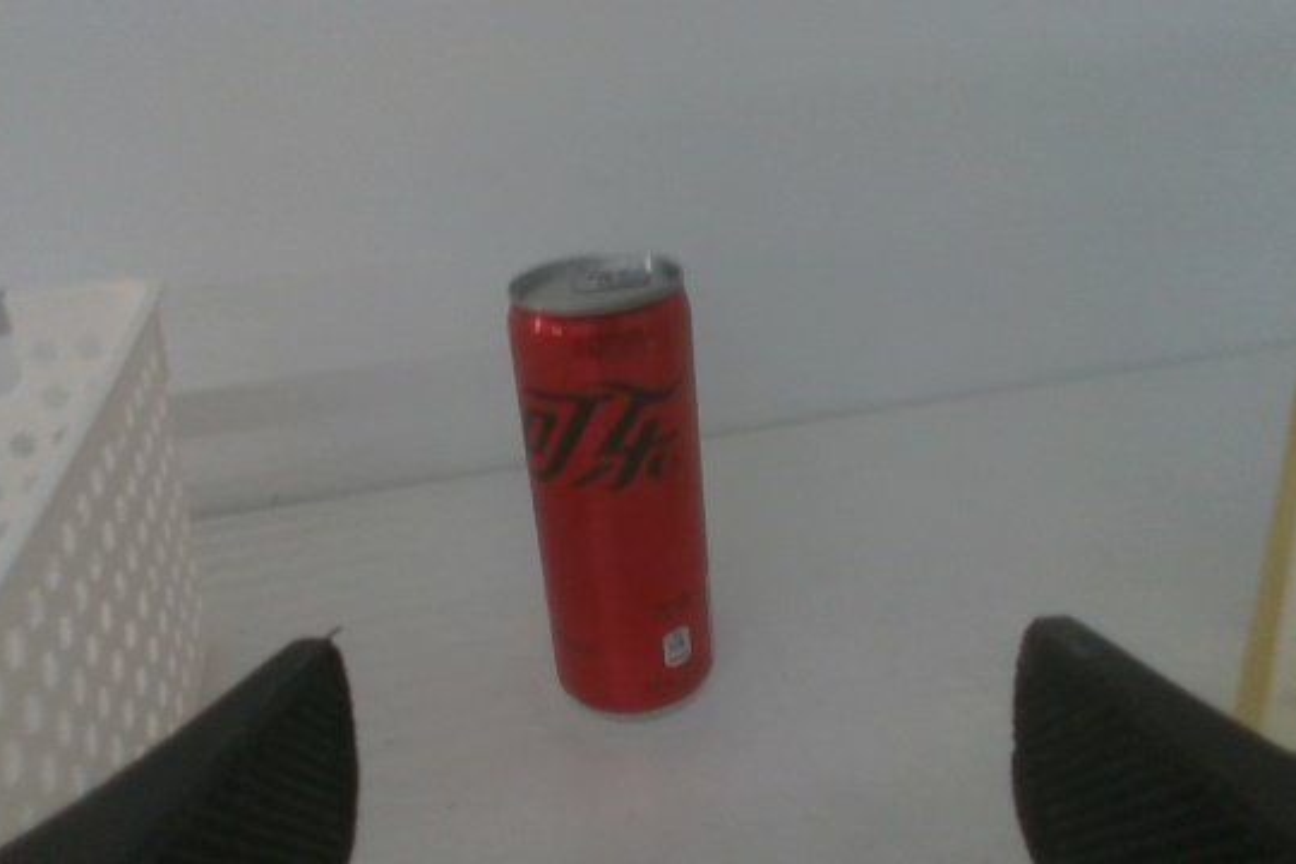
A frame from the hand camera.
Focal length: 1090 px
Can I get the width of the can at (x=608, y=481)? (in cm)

around 5.0 cm

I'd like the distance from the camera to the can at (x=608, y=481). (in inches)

around 12.4 in

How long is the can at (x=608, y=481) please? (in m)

around 0.151 m

